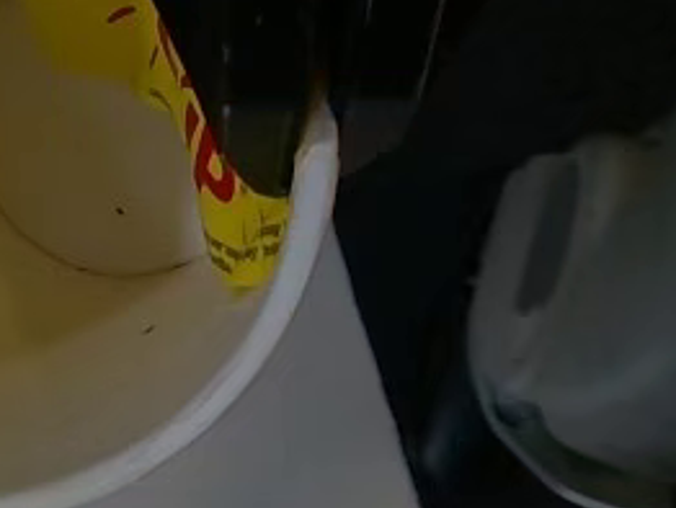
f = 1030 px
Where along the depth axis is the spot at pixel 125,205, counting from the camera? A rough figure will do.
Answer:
18 centimetres
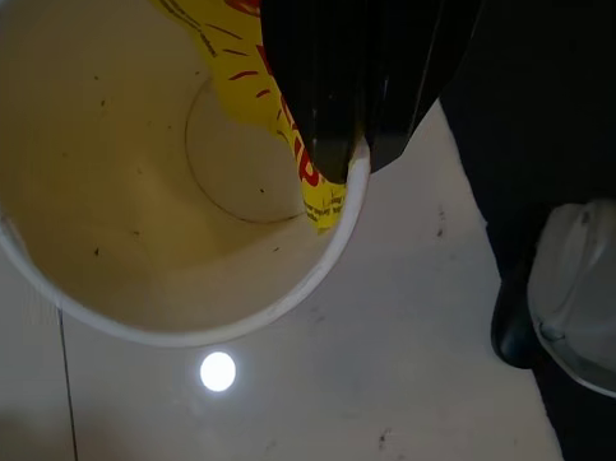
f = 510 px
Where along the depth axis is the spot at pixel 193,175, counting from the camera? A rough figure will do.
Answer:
18 centimetres
